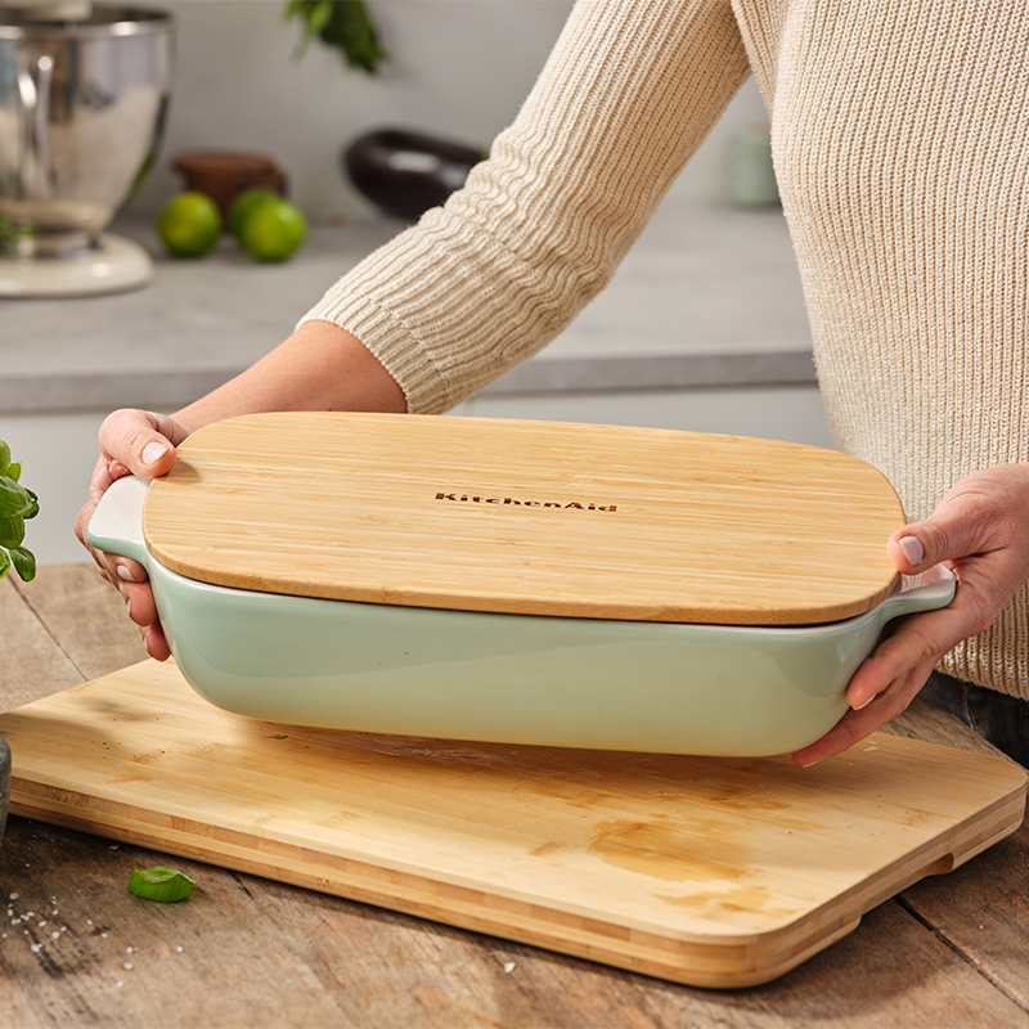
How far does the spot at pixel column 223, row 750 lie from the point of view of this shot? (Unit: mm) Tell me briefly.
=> I'd estimate 904 millimeters.
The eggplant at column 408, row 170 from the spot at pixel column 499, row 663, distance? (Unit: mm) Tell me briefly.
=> I get 1483 millimeters.
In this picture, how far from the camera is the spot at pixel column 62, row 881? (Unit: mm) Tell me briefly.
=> 843 millimeters from the camera.
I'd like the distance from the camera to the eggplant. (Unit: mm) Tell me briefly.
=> That's 2233 millimeters.
